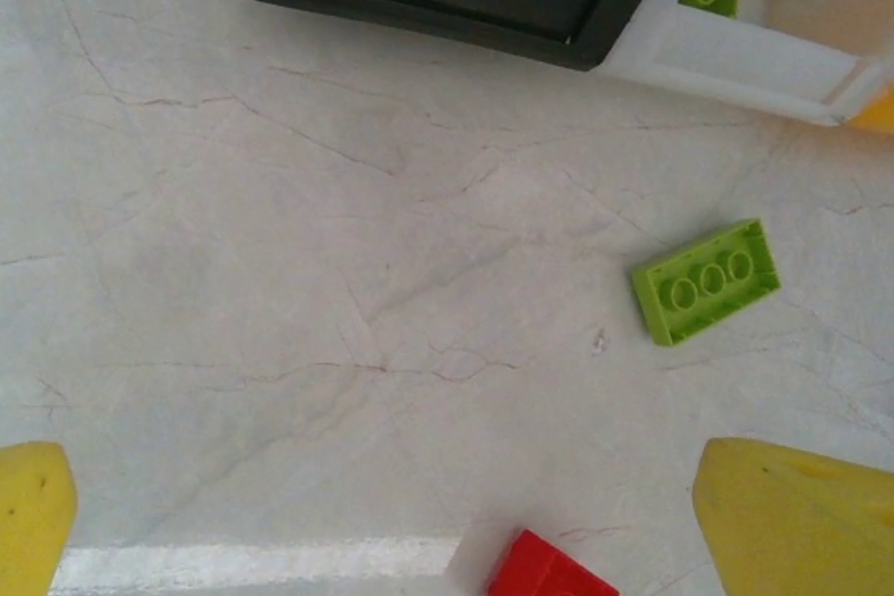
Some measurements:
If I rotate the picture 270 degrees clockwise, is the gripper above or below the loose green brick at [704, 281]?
Below.

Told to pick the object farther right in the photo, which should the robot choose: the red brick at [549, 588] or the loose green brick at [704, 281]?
The loose green brick.

